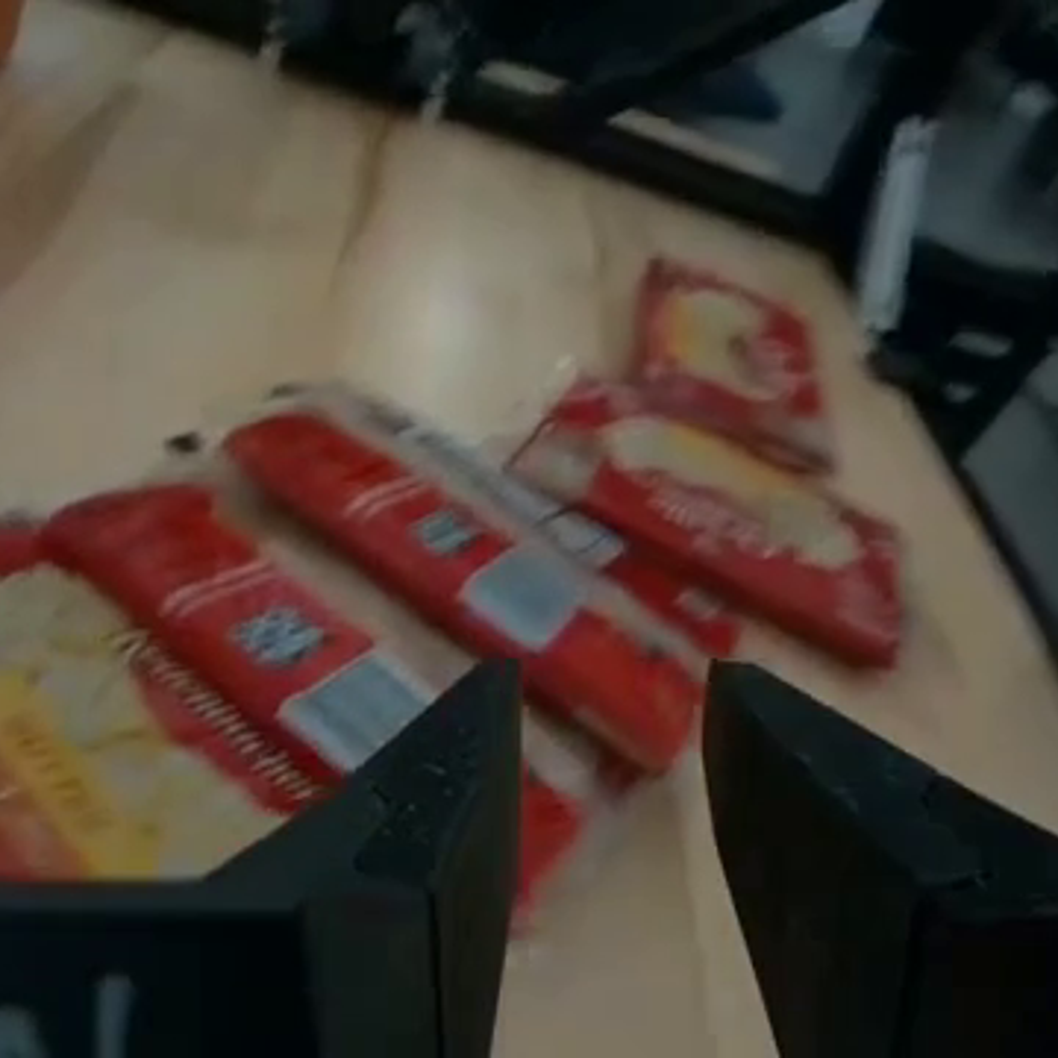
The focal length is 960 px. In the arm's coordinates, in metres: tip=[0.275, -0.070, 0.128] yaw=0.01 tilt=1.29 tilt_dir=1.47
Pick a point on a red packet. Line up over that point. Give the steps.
Red packet: pixel (800, 556)
Going straight down, the gripper lands: below the image
Gap right in the image: about 0.148 m
Gap up in the image: about 0.231 m
Image right, in the arm's axes = (cos(yaw), sin(yaw)) = (cos(0.01), sin(0.01)) = (1.000, 0.010)
Image up, in the arm's axes = (-sin(yaw), cos(yaw)) = (-0.010, 1.000)
Move = gap right * image right + gap up * image up = 0.148 * (1.000, 0.010) + 0.231 * (-0.010, 1.000) = (0.146, 0.232) m
Target = tip + move = (0.275, -0.070) + (0.146, 0.232) = (0.421, 0.162) m
Distance to move = sqrt(0.146^2 + 0.232^2) = 0.274 m
Lined up before moving (within 0.02 m)? 0.274 >= 0.02, so no
